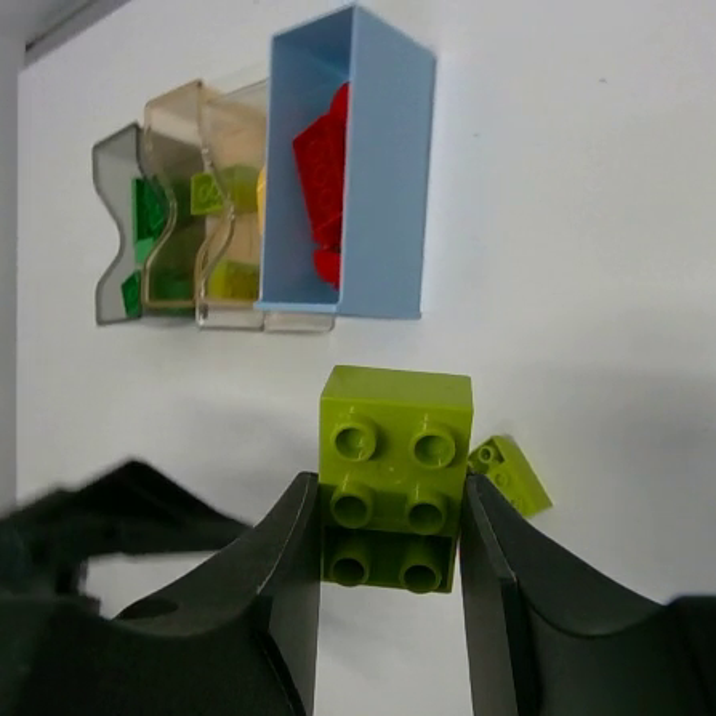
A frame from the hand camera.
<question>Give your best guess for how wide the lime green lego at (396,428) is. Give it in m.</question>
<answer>Approximately 0.031 metres</answer>
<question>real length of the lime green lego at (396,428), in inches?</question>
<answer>Approximately 1.9 inches</answer>
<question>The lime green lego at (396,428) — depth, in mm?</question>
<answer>Approximately 130 millimetres</answer>
